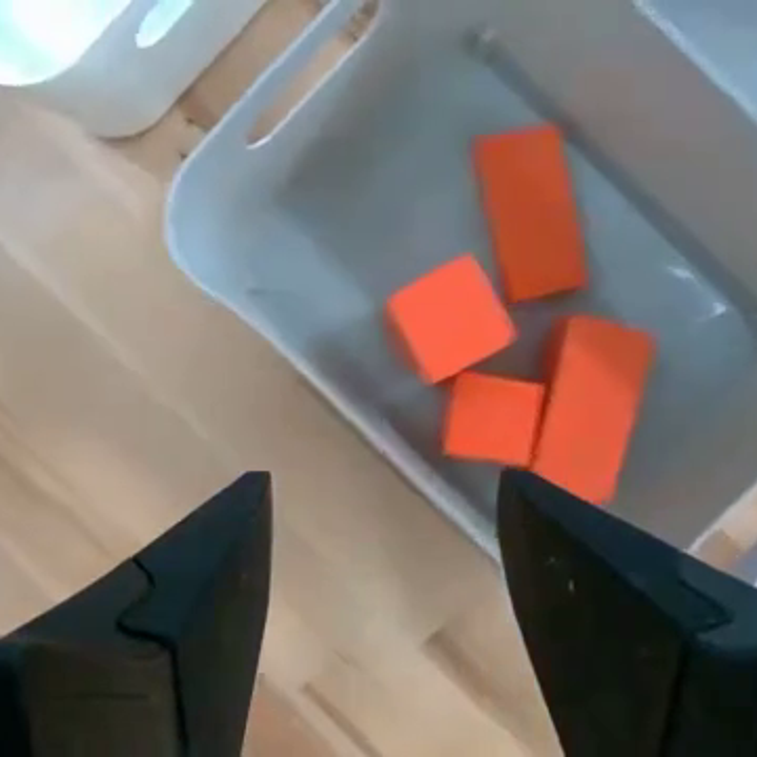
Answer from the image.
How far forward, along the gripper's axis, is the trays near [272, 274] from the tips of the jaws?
~16.6 centimetres
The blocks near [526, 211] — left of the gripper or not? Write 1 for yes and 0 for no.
0
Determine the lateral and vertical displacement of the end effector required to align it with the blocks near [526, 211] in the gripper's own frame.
right: 6.2 centimetres / up: 2.7 centimetres
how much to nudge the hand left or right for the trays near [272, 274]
left: 3.2 centimetres
